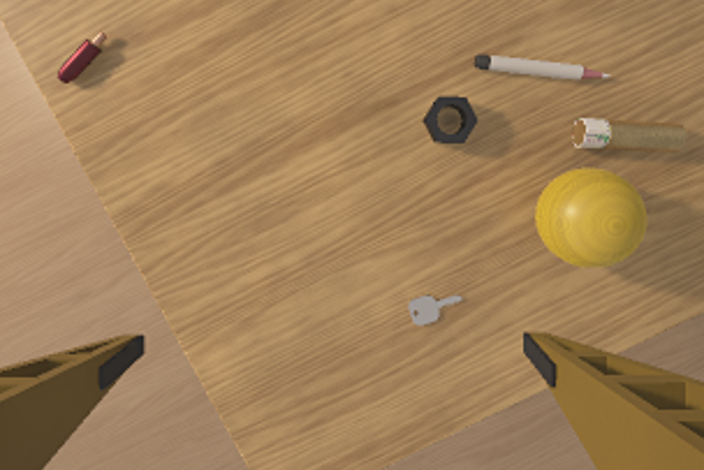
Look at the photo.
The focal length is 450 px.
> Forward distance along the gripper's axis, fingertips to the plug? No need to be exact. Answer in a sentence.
The forward offset of the plug from the gripper's fingertips along the gripper's pointing direction is 21 cm.
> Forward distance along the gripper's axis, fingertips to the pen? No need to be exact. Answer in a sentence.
The forward offset of the pen from the gripper's fingertips along the gripper's pointing direction is 21 cm.
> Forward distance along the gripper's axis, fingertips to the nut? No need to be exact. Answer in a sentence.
The forward offset of the nut from the gripper's fingertips along the gripper's pointing direction is 21 cm.
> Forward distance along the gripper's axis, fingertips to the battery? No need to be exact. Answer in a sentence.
The forward offset of the battery from the gripper's fingertips along the gripper's pointing direction is 20 cm.
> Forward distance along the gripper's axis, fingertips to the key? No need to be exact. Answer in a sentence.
The forward offset of the key from the gripper's fingertips along the gripper's pointing direction is 22 cm.
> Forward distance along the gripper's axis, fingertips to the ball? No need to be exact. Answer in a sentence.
The forward offset of the ball from the gripper's fingertips along the gripper's pointing direction is 16 cm.
